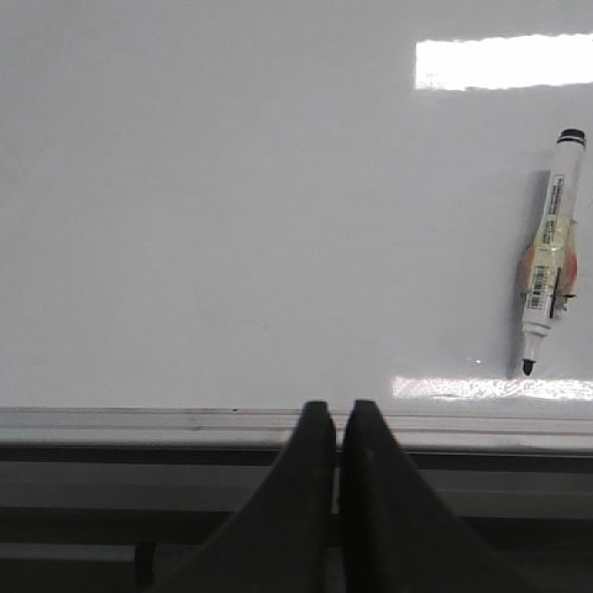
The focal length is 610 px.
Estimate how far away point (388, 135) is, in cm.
36.7
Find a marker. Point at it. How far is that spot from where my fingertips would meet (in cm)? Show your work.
Where the fingertips would meet: pixel (338, 445), depth ≈ 11.6 cm
Marker: pixel (550, 262), depth ≈ 32.1 cm
Forward = object depth - fingertip depth = 32.1 - 11.6 = 20.5 cm
Right of the fingertips ≈ 11.1 cm
Down from the fingertips ≈ -3.8 cm
Distance = √(forward² + right² + down²) = √(20.5² + 11.1² + (-3.8)²) = 23.6 cm
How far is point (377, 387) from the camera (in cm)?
33.0
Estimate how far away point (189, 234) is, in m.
0.352
